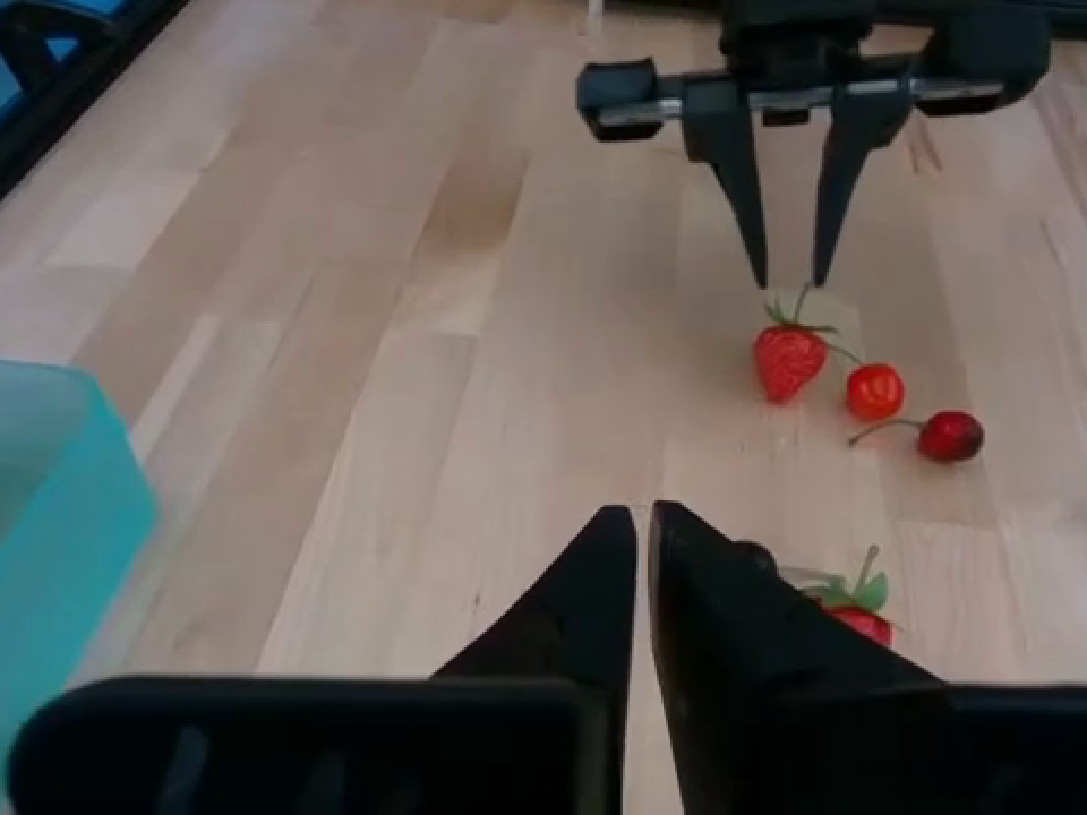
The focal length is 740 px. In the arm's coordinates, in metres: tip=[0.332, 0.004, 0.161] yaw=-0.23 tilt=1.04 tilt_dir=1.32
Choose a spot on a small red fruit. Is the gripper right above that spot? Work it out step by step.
Small red fruit: at (872, 385)
Going straight down, the gripper lands at: (591, 803)
Offset right in the image ≈ 0.127 m
Offset up in the image ≈ 0.163 m
Image right, in the arm's axes = (cos(yaw), sin(yaw)) = (cos(-0.23), sin(-0.23)) = (0.974, -0.228)
Image up, in the arm's axes = (-sin(yaw), cos(yaw)) = (0.228, 0.974)
Move = offset right × image right + offset up × image up = 0.127 × (0.974, -0.228) + 0.163 × (0.228, 0.974) = (0.161, 0.130) m
Target = tip + move = (0.332, 0.004) + (0.161, 0.130) = (0.493, 0.134) m
Distance to move = √(0.161² + 0.130²) = 0.207 m
Lined up (within 0.02 m)? 0.207 ≥ 0.02, so no
